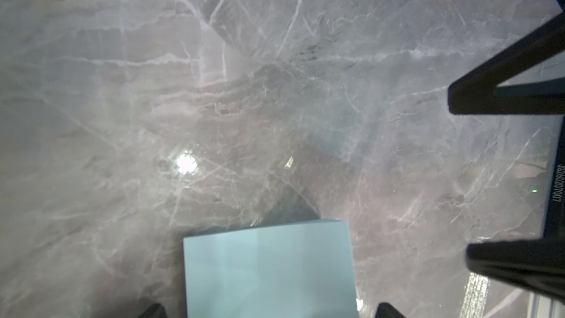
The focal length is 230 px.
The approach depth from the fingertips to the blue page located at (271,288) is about 1.3cm.
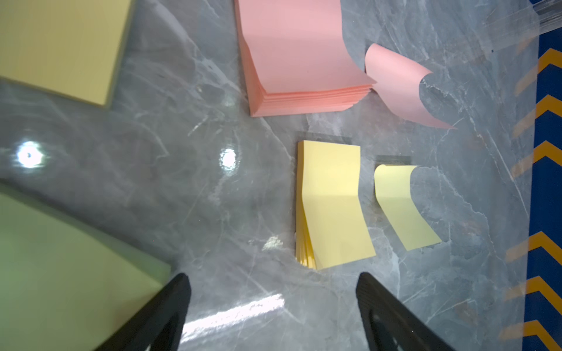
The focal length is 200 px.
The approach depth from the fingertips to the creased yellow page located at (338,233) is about 3.8cm.
